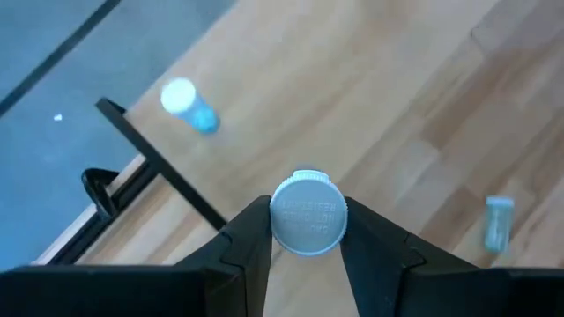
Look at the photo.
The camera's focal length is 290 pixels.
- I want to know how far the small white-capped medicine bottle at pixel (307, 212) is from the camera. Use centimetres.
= 9.5
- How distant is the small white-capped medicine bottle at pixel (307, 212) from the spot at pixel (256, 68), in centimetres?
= 20.7
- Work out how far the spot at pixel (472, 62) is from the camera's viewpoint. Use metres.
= 0.399
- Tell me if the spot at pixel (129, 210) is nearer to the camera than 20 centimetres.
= No.
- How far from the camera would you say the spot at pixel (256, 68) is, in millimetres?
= 270
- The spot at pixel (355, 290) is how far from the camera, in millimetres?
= 87
